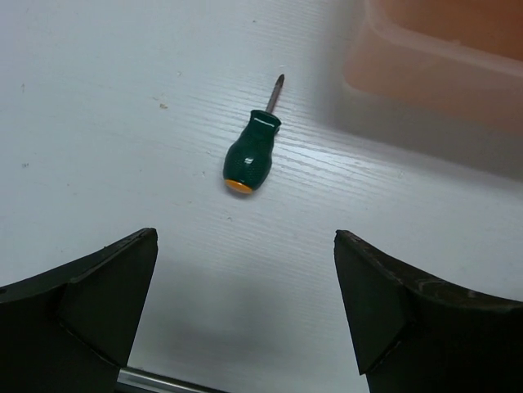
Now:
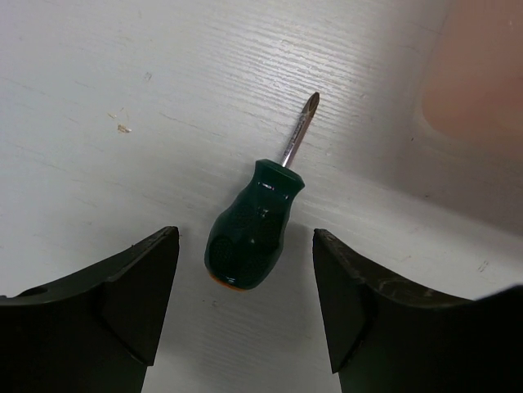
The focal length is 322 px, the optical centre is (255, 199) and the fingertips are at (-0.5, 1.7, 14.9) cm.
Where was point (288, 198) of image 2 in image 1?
[273, 130]
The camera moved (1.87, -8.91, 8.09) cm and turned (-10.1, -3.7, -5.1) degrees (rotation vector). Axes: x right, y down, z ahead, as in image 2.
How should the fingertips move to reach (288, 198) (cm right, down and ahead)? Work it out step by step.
In image 1: (273, 130)
Lens distortion: small
With the camera's turn undone = (273, 130) rotated by (10.1, 3.7, 5.1) degrees = (305, 70)
Shift in y = 70 - 198 = -128 px
Pixels from centre = 70 - 199 = -129 px
Depth = (focal length × move down - pixels from centre × move ahead) / shift = (322 × (-8.91) - (-129) × 8.09) / (-128) = (-2869.02 - (-1043.61)) / (-128) = -1825.41 / (-128) = 14.3 cm
Right of the camera = (x - centre x) × depth / focal length = (288 - 255) × 14.3 / 322 = 1.5 cm
Down from the camera = (y - centre y) × depth / focal length = (198 - 199) × 14.3 / 322 = 0.0 cm
Offset = (right, down, depth) - fingertips = (1.5, 0.0, 14.3) - (-0.5, 1.7, 14.9) = (2.0, -1.7, -0.6) cm
Is that point where the fingertips would close? maybe
